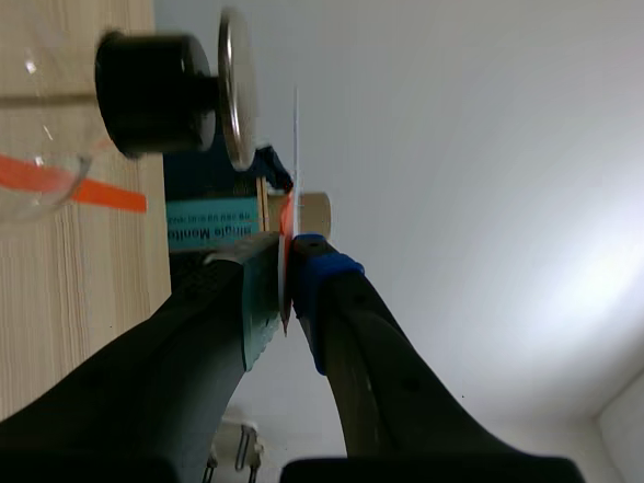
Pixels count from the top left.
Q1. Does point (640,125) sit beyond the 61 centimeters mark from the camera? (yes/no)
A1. Yes

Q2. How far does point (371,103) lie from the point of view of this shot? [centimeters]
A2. 96.7 centimeters

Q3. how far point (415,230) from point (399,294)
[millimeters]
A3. 305 millimeters

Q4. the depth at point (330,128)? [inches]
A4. 39.7 inches

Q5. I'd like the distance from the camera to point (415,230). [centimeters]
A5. 125.7 centimeters

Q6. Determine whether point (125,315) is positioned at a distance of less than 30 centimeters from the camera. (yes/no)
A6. No

